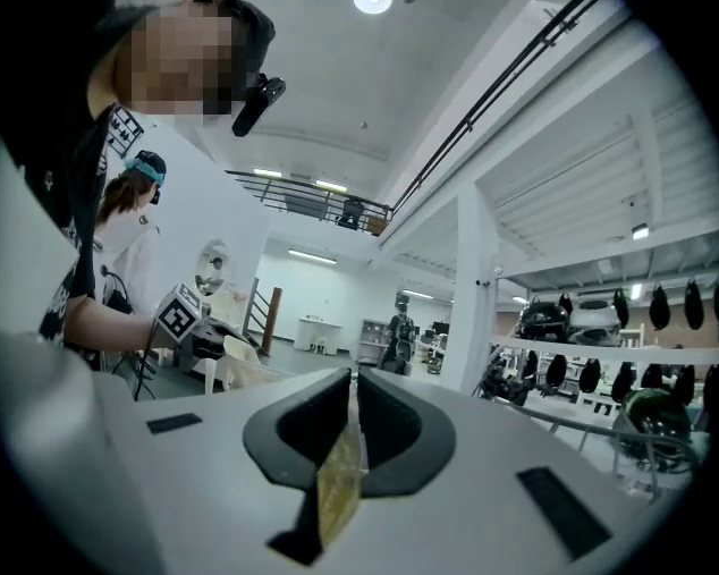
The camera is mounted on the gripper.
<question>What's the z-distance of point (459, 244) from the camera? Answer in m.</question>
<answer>1.27 metres.</answer>
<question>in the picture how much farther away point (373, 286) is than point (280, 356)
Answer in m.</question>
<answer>1.78 metres.</answer>
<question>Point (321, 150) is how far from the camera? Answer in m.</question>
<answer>4.60 metres.</answer>
